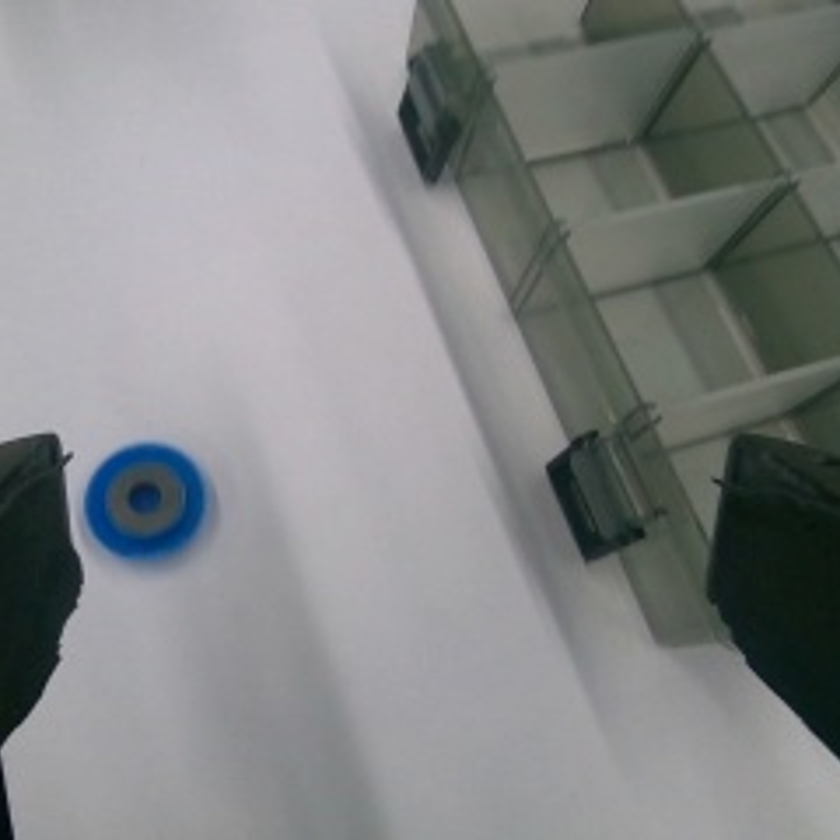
Input: will need to grip the blue disc, how wide is it
Report lengths in metres.
Output: About 0.029m, judging by the image.
Input: What distance separates the blue disc from the camera, in metres?
Output: 0.185m, roughly.
